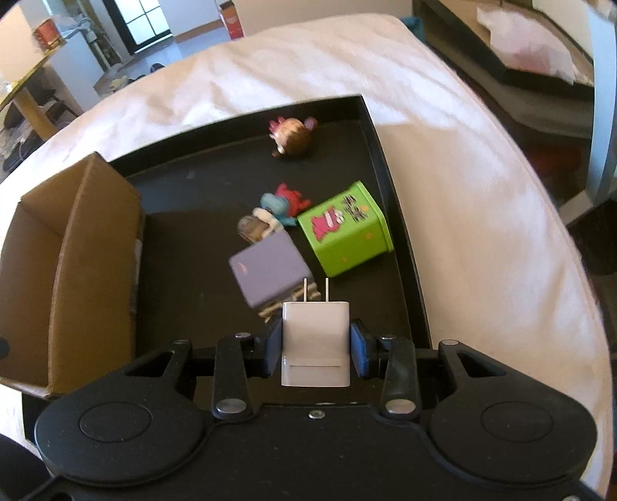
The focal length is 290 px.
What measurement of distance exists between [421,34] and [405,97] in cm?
31.7

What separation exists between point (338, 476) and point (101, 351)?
0.208 m

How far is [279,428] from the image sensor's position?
0.165 feet

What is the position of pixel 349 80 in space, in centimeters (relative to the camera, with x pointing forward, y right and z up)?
(33.7, 4.4, 23.5)

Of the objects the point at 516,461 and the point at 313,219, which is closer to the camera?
the point at 516,461

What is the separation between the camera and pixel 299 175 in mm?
260

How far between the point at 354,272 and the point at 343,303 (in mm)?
84

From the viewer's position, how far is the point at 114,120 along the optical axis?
431mm

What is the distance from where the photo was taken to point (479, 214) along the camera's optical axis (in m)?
0.214

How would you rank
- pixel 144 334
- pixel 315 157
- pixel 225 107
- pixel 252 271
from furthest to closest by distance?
pixel 225 107 > pixel 315 157 > pixel 144 334 > pixel 252 271

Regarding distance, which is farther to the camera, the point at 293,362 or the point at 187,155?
the point at 187,155

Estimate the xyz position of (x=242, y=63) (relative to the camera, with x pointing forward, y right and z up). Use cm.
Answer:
(41.7, -13.3, 33.9)

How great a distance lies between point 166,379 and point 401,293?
17.0 centimetres

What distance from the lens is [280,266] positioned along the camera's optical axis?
0.589 feet

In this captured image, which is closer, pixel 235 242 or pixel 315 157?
pixel 235 242

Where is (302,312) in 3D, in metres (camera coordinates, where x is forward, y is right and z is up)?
(0.129, -0.007, -0.026)

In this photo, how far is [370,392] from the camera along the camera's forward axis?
17.2 cm

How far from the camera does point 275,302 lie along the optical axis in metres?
0.180

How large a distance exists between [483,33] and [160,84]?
647mm

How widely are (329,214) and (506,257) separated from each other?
145mm

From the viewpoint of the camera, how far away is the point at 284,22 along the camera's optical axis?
1149 millimetres

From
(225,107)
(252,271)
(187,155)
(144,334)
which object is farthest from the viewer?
(225,107)

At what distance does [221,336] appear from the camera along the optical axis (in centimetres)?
20.5
